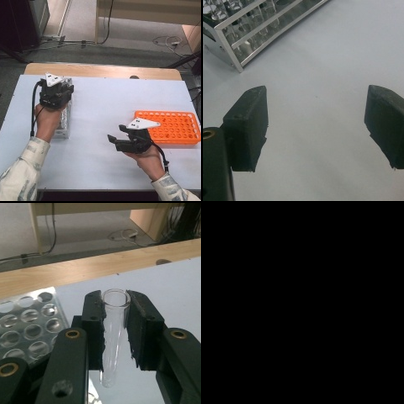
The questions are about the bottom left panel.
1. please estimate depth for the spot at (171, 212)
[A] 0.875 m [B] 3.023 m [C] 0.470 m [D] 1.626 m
[D]
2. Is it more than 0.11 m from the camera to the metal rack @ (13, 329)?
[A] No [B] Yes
[B]
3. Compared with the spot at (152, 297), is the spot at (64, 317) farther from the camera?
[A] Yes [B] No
[B]
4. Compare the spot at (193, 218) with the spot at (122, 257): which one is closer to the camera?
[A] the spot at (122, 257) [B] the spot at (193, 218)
[A]
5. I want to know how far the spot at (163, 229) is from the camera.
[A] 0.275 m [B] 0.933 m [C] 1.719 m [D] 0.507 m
[C]
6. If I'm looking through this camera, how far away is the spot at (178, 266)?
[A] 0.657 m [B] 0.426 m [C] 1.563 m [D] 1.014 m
[B]
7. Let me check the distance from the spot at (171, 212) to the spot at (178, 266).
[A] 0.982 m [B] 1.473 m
[B]
